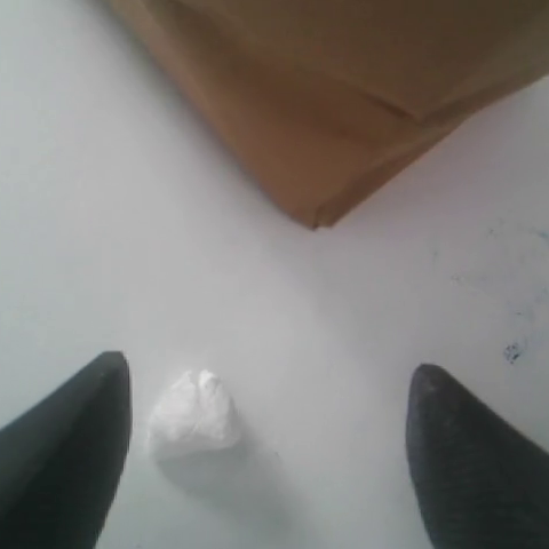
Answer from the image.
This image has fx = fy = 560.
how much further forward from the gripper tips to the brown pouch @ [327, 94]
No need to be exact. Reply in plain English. Looks like 25 mm.
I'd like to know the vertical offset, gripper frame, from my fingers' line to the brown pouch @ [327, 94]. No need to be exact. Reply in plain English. 61 mm up in the tool frame.
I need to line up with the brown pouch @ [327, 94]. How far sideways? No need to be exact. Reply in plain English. Best guess: 12 mm to the right.
